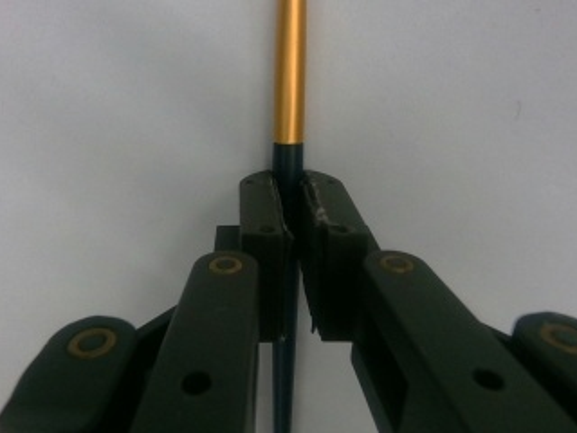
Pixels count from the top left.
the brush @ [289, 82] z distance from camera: 9.2 cm
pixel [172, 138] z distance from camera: 9.9 cm
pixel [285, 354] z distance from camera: 10.8 cm
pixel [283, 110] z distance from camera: 9.4 cm
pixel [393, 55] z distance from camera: 9.7 cm
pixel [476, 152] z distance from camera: 10.6 cm
